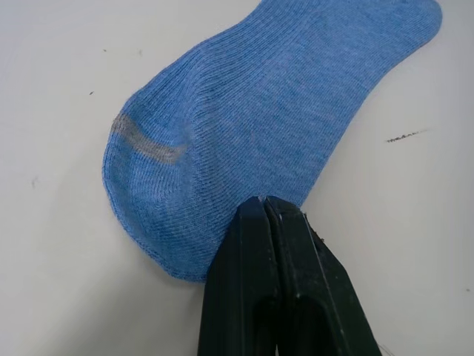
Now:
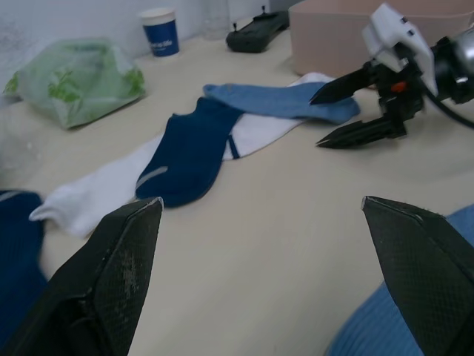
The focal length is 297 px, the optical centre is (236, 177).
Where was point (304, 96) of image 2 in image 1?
out of view
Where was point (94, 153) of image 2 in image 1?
out of view
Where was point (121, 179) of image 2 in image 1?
out of view
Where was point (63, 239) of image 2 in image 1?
out of view
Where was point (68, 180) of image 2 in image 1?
out of view
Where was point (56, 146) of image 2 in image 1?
out of view
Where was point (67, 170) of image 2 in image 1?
out of view
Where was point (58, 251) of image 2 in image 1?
out of view
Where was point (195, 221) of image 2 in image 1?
out of view
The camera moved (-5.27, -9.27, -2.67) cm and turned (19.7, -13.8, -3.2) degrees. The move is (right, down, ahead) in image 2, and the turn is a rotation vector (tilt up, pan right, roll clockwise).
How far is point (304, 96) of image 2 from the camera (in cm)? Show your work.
Match in image 1: out of view, so can't triangulate
Depth by eye ≈ 39.1 cm
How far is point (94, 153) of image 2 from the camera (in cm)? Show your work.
Match in image 1: out of view, so can't triangulate
Depth by eye ≈ 37.0 cm
